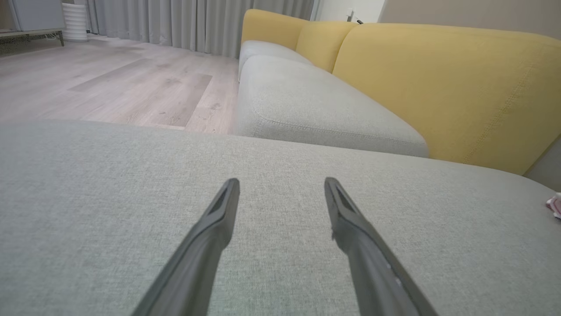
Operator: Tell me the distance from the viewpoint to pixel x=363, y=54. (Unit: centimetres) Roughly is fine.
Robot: Looking through the camera, pixel x=363, y=54 is about 111 centimetres away.
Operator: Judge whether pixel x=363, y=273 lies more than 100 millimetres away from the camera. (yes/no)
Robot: no
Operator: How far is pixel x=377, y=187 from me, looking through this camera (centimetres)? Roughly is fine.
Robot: Pixel x=377, y=187 sits 25 centimetres from the camera.
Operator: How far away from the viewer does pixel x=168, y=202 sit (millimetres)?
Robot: From the lens, pixel x=168, y=202 is about 174 millimetres away.
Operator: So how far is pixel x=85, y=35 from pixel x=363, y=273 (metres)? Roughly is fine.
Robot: The actual distance between pixel x=85, y=35 and pixel x=363, y=273 is close to 3.39 metres.
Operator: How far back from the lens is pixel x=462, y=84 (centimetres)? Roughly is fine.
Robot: Pixel x=462, y=84 is at a depth of 60 centimetres.
